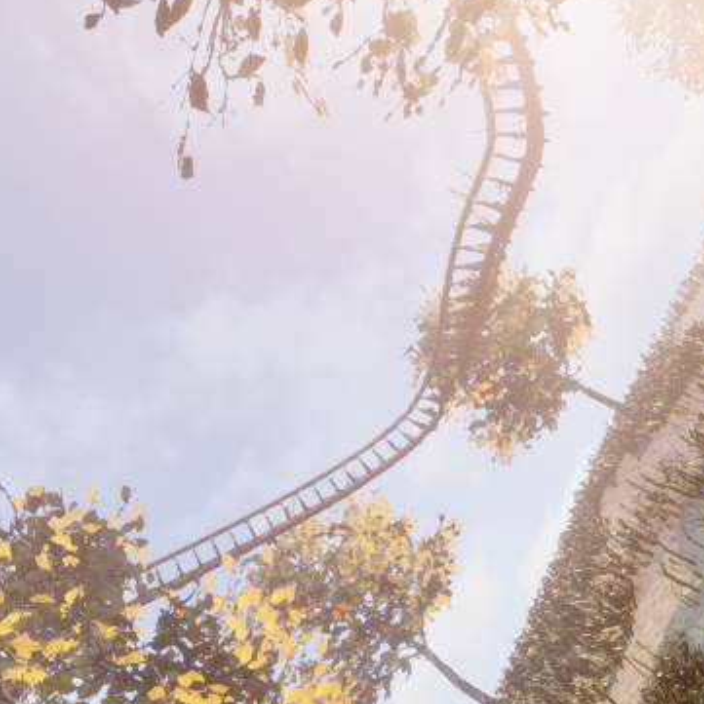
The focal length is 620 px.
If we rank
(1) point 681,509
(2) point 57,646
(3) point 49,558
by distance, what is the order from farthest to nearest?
1. (3) point 49,558
2. (2) point 57,646
3. (1) point 681,509

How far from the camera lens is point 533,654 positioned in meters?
24.5

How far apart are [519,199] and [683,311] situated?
790 inches

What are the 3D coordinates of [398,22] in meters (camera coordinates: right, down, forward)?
(0.74, -4.79, 9.00)

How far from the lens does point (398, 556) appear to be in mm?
32899

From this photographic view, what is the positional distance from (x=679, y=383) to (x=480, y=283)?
8.90m

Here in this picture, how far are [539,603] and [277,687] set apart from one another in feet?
45.1

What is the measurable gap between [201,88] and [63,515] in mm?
17883

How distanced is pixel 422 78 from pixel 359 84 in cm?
239

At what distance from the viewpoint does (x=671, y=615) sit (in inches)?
478

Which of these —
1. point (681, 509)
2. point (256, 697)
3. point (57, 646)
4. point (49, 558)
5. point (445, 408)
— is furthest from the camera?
point (445, 408)

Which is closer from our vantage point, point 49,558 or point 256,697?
point 256,697

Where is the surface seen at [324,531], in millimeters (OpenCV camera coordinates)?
(-1121, 8955, 31563)

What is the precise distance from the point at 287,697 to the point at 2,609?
29.2 ft

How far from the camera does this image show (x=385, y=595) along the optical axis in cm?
2795

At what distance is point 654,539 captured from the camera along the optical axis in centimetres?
1676

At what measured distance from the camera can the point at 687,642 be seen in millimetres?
10434

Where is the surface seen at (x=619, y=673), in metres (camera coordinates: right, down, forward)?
(6.38, 7.60, 14.15)

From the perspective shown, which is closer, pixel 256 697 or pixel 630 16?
pixel 256 697

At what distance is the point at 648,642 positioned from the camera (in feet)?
42.4

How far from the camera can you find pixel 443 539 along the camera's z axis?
104 feet

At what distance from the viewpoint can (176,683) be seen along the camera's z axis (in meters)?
17.9
